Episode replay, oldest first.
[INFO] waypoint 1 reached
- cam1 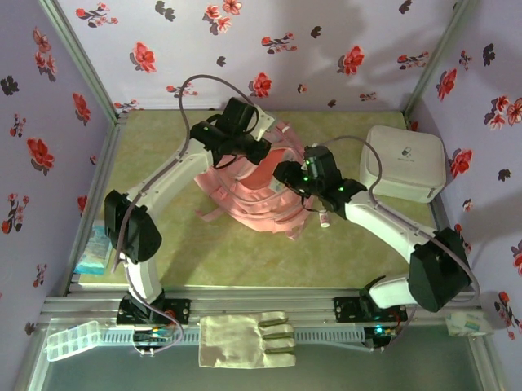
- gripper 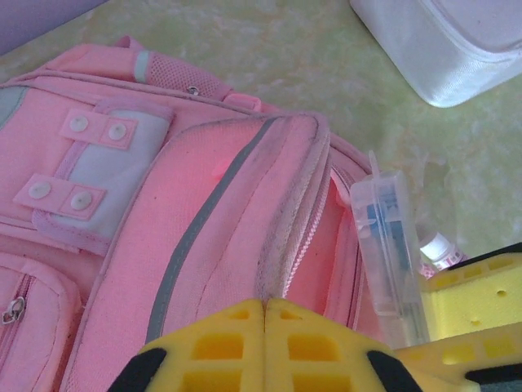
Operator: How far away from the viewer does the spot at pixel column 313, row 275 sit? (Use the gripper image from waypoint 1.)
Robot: ~8.1 in.
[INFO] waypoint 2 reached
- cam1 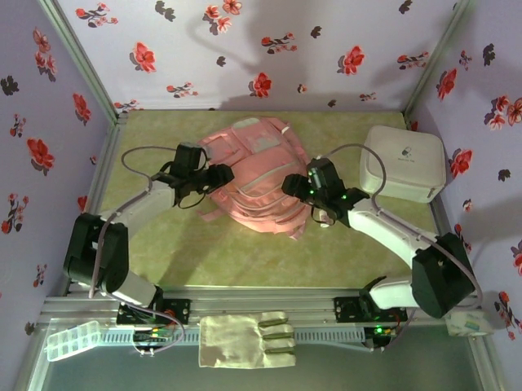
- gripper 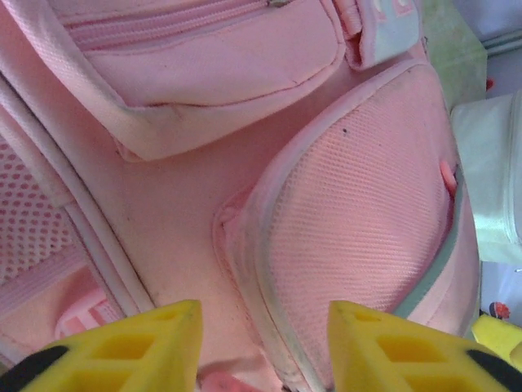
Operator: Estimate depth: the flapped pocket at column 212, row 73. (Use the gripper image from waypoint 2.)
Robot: ~4.1 in.
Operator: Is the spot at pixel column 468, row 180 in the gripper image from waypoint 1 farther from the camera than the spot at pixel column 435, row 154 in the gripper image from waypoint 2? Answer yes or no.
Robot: Yes.
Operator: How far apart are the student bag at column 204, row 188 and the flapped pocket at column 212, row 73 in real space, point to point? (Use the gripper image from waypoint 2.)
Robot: ~1.6 in.
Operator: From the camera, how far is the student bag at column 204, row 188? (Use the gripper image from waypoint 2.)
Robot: ~4.7 in.
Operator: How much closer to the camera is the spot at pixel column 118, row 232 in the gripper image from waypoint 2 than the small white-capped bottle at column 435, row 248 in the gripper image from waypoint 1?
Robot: 8.7 in.
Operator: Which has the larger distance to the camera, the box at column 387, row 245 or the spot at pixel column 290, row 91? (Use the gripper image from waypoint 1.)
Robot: The spot at pixel column 290, row 91.
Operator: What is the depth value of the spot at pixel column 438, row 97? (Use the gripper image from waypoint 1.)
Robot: ~15.0 in.
